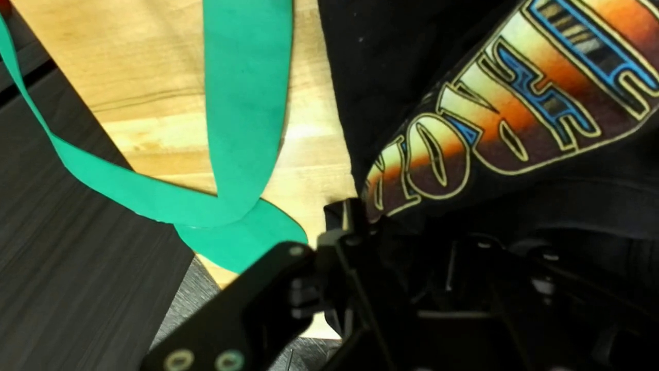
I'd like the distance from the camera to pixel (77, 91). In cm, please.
Around 26.1 centimetres
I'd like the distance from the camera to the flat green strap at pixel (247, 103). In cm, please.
Around 23.3 centimetres
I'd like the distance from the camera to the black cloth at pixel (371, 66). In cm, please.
Around 18.8 centimetres
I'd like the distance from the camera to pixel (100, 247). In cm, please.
Around 54.7 centimetres
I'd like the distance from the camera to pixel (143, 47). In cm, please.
Around 22.8 centimetres
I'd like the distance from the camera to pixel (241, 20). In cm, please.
Around 20.3 centimetres
